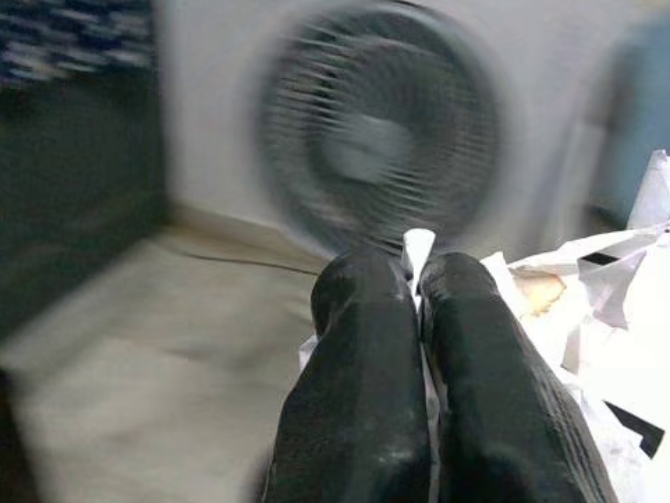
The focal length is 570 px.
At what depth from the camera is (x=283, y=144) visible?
1.825 feet

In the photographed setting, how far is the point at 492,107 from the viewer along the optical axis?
1.620 feet

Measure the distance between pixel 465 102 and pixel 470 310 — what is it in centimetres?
46.2

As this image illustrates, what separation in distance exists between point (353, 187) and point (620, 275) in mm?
446

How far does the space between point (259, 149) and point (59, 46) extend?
2.317ft

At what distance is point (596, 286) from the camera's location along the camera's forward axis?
0.109 m

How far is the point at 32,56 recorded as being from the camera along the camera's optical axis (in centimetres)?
99.6

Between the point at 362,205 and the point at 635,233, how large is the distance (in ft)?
1.456

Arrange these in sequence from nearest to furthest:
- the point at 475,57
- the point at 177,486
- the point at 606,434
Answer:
1. the point at 606,434
2. the point at 475,57
3. the point at 177,486

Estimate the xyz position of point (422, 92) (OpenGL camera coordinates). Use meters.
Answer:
(0.079, 0.142, -0.507)

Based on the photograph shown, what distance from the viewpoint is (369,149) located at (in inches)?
20.62

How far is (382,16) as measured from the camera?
493 millimetres

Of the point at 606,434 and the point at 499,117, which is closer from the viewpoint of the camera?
the point at 606,434

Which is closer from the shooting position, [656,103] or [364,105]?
[364,105]

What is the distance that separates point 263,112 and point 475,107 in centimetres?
19.7

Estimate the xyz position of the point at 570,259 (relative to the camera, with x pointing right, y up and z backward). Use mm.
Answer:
(47, -2, -110)

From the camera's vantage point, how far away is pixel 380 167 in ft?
1.728

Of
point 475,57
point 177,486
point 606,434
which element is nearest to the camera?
point 606,434

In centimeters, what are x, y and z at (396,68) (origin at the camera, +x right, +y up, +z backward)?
(5.5, 16.3, -50.6)

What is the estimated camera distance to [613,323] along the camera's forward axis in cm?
10.6

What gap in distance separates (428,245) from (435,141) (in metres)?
0.439

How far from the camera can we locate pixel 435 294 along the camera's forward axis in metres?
0.080

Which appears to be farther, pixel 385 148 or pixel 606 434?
pixel 385 148
